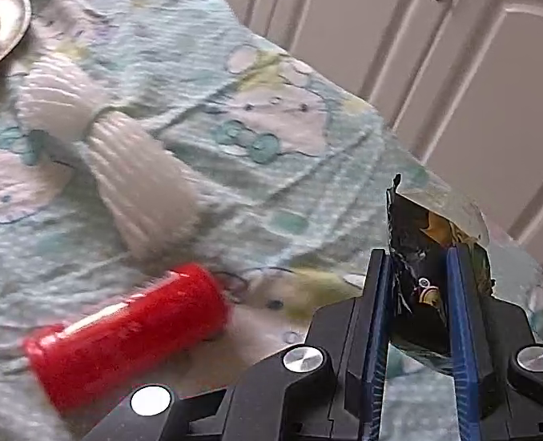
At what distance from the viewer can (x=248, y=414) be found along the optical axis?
7.1 centimetres

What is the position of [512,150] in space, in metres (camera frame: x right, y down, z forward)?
(0.393, -0.112, 0.735)

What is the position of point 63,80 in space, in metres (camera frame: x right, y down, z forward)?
(-0.120, -0.071, 0.250)

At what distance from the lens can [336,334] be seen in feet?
0.302

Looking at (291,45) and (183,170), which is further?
(291,45)

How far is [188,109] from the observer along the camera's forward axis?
0.325 m

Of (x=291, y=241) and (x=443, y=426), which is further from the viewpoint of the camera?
(x=291, y=241)

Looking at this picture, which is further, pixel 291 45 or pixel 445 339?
pixel 291 45

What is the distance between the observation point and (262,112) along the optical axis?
0.342m

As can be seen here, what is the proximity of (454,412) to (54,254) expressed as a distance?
0.208 metres

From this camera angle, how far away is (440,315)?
11.2cm

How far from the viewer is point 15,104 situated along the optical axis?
285 mm

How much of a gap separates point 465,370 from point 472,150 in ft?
2.620

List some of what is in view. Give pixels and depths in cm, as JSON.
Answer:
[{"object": "dark crumpled wrapper", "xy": [427, 250], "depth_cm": 11.8}]

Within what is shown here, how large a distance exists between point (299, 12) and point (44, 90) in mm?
850

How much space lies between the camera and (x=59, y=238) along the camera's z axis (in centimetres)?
23.9

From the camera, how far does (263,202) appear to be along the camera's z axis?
0.290m

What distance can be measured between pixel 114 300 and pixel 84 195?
6.6 cm
